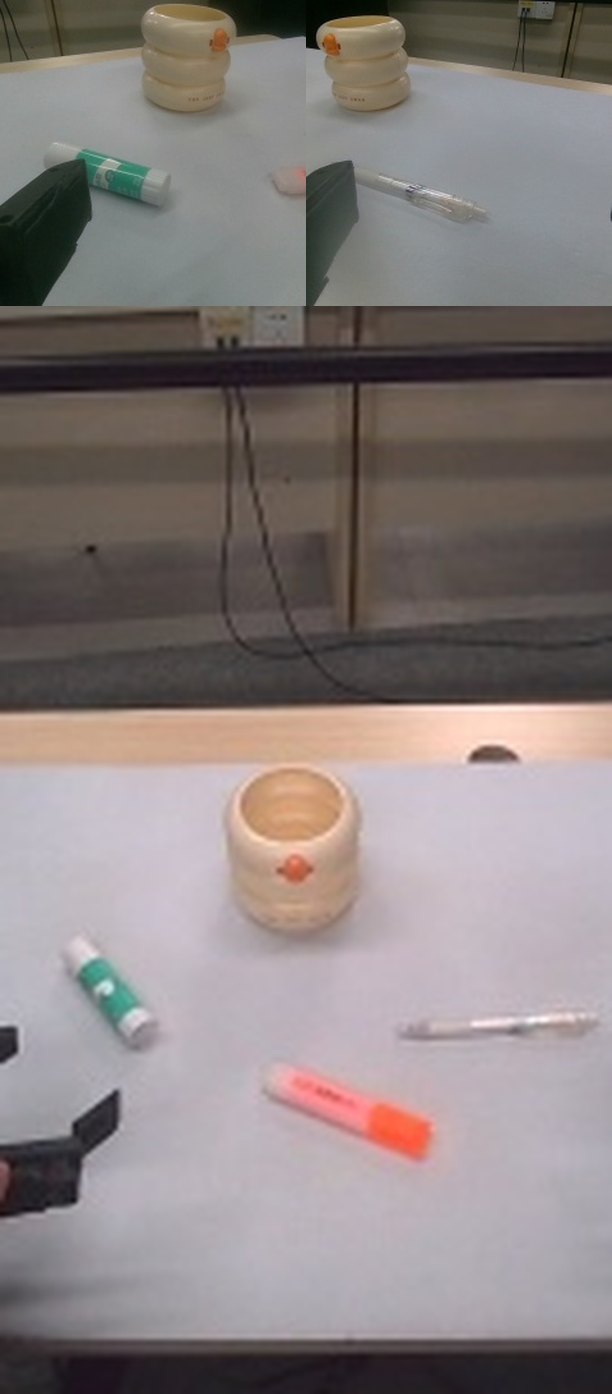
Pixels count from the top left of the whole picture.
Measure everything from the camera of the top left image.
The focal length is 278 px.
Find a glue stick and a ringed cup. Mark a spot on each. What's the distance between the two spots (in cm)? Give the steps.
Glue stick: pixel (108, 173), depth ≈ 20.3 cm
Ringed cup: pixel (189, 58), depth ≈ 28.1 cm
Offset in the image plane ≈ 12.7 cm
Depth offset = 28.1 - 20.3 = 7.8 cm
Straight-line distance = √(offset in the image plane² + depth offset²) = √(12.7² + 7.8²) = 14.9 cm
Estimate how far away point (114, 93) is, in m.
0.34
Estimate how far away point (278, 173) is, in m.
0.24
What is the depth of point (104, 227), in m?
0.19
